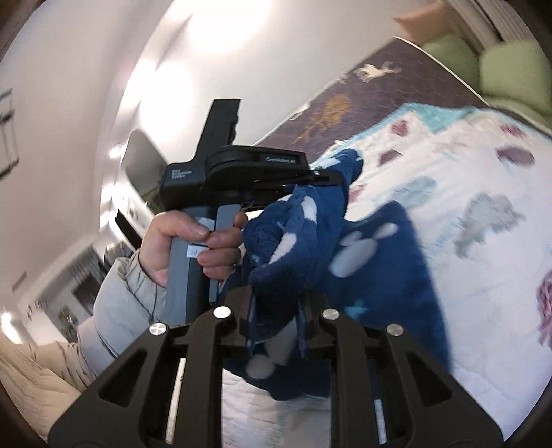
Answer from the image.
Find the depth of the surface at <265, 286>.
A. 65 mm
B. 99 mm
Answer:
B
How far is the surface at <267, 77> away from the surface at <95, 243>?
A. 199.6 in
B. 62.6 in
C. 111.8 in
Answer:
A
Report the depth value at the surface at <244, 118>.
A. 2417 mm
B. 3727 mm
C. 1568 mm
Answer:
C
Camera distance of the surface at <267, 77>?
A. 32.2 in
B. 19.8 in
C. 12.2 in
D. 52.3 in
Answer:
D
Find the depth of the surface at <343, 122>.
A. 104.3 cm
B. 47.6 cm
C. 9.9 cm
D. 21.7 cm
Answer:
A
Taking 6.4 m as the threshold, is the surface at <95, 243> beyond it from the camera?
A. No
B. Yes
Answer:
A
